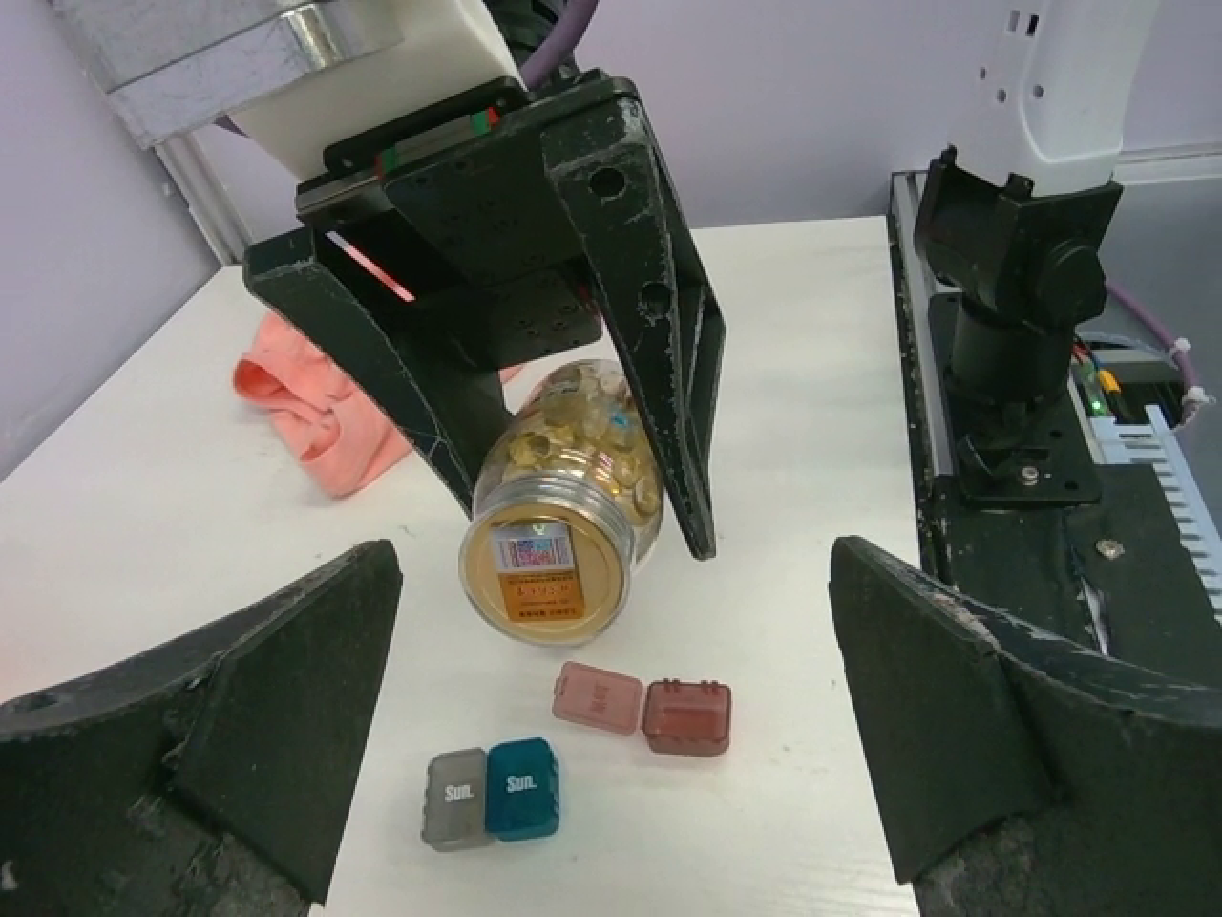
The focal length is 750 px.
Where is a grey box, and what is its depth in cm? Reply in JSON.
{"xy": [455, 791], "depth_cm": 32.3}
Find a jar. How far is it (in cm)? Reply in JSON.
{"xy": [566, 524], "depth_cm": 16.2}
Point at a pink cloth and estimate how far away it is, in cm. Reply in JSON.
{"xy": [325, 419], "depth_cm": 52.0}
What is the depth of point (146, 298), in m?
0.78
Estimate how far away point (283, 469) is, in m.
0.54
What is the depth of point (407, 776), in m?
0.36
